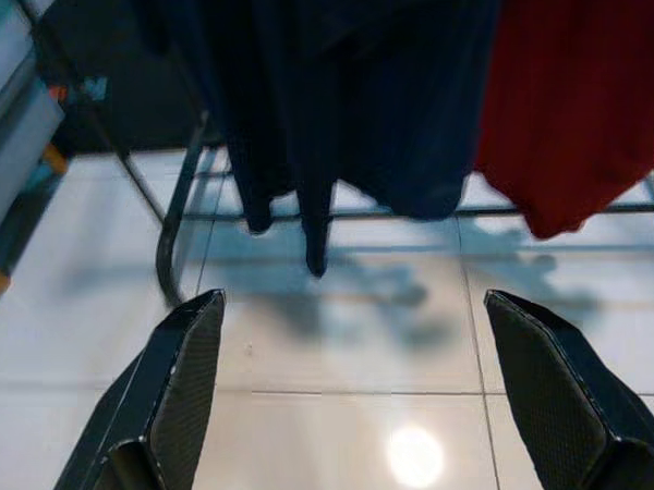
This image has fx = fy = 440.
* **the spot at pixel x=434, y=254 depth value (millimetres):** 933
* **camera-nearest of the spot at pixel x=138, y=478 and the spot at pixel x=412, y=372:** spot at pixel x=138, y=478
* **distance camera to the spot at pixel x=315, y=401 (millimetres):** 785
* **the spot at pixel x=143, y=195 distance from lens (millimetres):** 757
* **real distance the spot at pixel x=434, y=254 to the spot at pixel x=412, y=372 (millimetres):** 261
